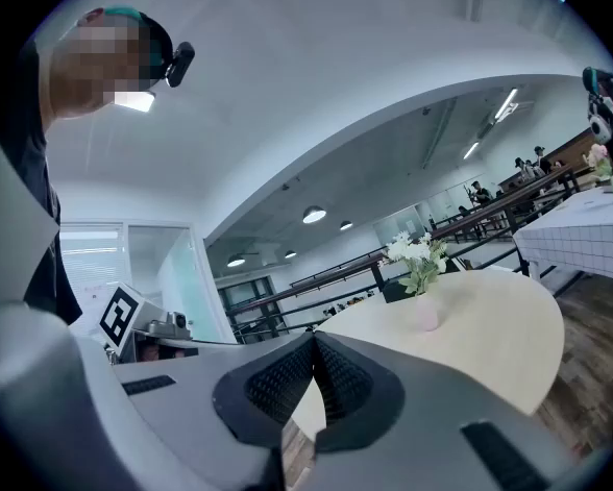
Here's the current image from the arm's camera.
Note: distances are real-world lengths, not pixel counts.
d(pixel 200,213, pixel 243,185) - 97 cm
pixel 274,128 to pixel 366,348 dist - 212 cm
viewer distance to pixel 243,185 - 179 cm
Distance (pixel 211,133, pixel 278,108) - 93 cm
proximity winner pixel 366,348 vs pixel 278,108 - pixel 366,348
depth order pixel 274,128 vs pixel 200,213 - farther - pixel 200,213
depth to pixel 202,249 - 203 cm
